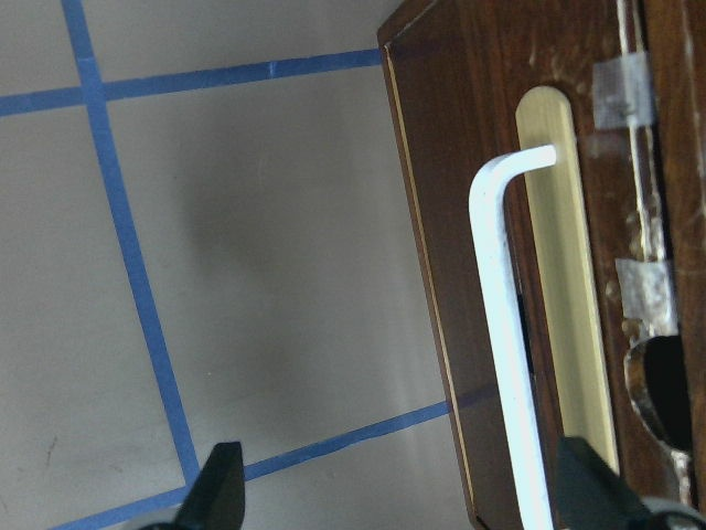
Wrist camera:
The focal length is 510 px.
**For this image, determine the depth of pixel 51,33.**
272 mm.

**Looking at this photo, what's the depth of pixel 284,426?**
329 mm.

**Who is nearer to the camera, pixel 292,427 or pixel 93,133?**
Pixel 93,133.

